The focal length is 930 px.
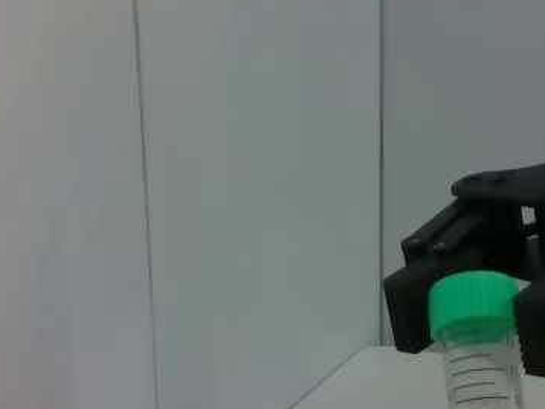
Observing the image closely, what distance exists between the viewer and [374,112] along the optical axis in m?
0.840

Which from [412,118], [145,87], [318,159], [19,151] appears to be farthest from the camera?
[412,118]

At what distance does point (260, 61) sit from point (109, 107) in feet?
0.552

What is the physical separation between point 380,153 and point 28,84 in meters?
0.483

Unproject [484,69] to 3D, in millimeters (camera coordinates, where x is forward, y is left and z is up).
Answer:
(815, -185, 118)

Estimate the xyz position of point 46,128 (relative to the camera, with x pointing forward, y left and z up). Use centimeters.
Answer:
(45.2, 10.9, 3.6)

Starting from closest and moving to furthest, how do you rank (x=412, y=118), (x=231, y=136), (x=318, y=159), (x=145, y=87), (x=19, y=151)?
(x=19, y=151)
(x=145, y=87)
(x=231, y=136)
(x=318, y=159)
(x=412, y=118)

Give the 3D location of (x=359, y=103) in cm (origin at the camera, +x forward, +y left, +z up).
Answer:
(80.8, -7.5, 8.8)

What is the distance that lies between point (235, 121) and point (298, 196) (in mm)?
121

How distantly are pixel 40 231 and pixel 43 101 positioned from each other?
2.48 inches

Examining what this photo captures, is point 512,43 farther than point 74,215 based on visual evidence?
Yes

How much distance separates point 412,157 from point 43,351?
0.479 metres

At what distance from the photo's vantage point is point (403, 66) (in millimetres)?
846

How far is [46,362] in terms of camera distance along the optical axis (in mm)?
472

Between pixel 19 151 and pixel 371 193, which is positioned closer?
pixel 19 151

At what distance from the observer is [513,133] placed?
81.7 cm

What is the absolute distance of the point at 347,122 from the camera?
78.8 cm

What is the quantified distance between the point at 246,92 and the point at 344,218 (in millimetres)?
216

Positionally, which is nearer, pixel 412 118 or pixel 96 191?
pixel 96 191

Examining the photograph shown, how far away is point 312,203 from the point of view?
0.742m

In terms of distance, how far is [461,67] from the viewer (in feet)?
2.702

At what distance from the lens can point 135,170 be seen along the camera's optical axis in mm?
521

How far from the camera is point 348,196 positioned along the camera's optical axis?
0.811 m
